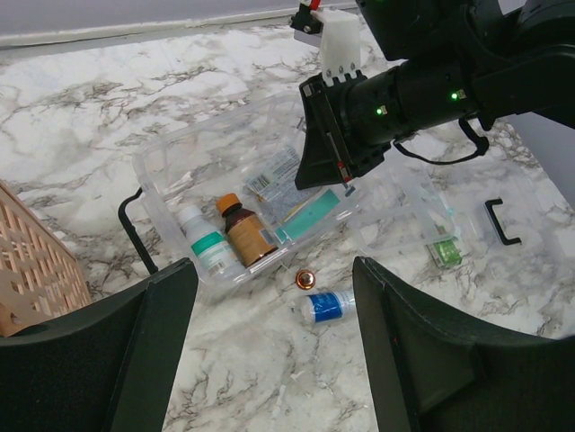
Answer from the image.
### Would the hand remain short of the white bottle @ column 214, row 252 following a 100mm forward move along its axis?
yep

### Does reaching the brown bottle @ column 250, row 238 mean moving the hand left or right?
left

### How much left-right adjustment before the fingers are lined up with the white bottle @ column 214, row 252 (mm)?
77mm left

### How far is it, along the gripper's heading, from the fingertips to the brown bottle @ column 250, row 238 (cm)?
16.8cm

